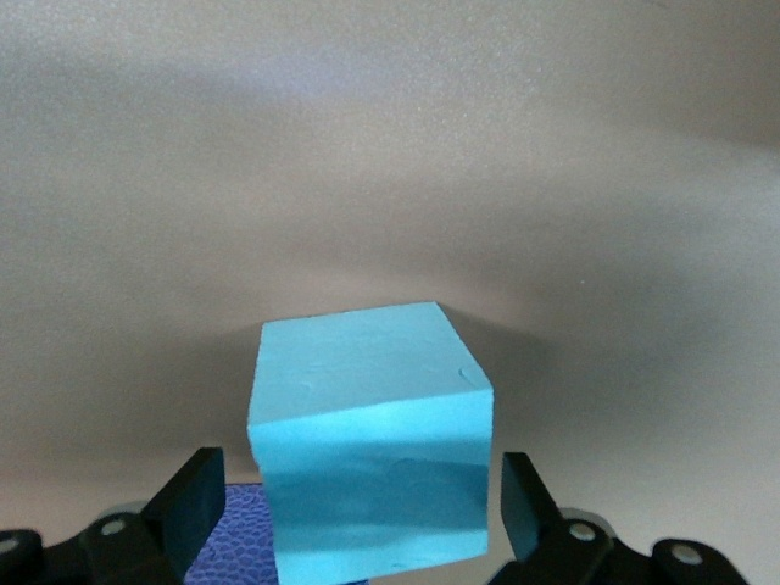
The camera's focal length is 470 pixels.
- wrist-cam fingertip alignment to the cyan block at column 371, row 445: right: 0 cm, up: 3 cm
